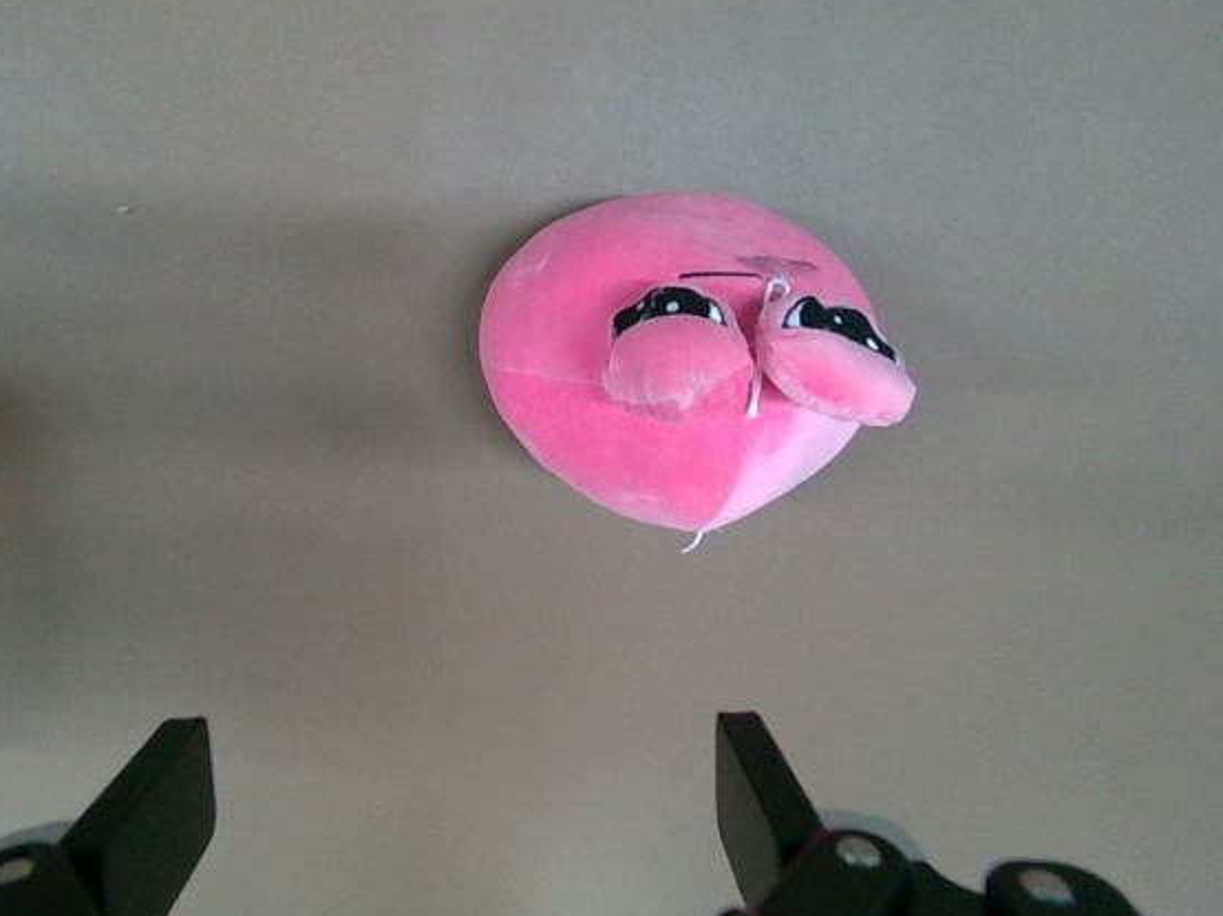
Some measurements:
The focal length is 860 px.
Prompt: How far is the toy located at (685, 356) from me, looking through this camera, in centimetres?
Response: 28.2 centimetres

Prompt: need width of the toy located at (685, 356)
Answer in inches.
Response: 6.3 inches

